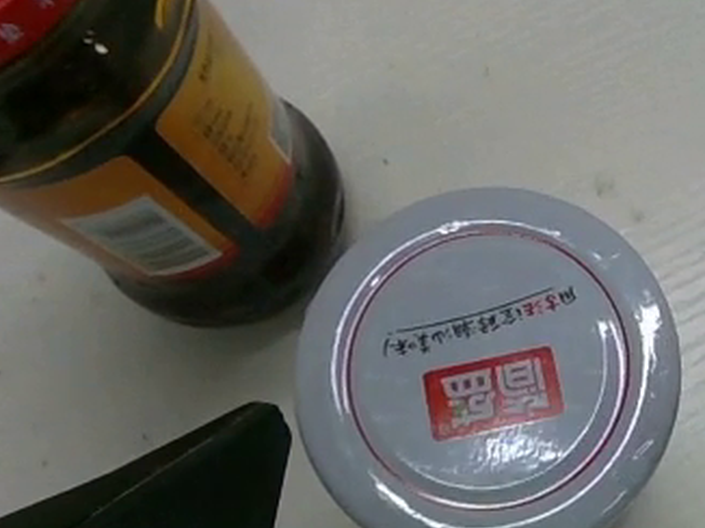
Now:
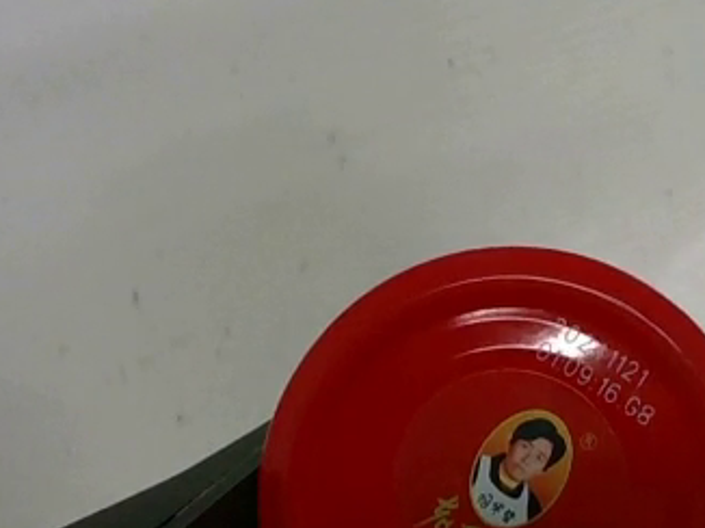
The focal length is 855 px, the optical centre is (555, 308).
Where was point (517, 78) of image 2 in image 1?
out of view
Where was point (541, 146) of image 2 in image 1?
[351, 43]
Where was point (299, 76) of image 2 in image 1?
hidden
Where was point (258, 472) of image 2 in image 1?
on the gripper
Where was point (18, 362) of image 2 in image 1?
out of view
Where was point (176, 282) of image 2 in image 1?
out of view
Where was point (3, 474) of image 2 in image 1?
out of view
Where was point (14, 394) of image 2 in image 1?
out of view
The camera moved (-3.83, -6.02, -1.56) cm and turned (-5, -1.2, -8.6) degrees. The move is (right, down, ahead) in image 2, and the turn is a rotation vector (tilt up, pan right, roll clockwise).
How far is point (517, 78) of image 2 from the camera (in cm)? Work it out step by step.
Match in image 1: out of view, so can't triangulate
Depth ~ 27.3 cm
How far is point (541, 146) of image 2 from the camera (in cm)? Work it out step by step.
Match in image 1: (351, 43)
Lens distortion: small
Corrected for the turn = (351, 43) rotated by (5, 1.2, 8.6) degrees = (412, -67)
Parallax in y = -67 - 146 = -213 px
Pixels from centre = -67 - 308 = -375 px
Depth = (focal length * move down - pixels from centre * move ahead) / parallax = (855 * (-6.02) - (-375) * (-1.56)) / (-213) = (-5147.1 - 585) / (-213) = -5732.1 / (-213) = 26.9 cm
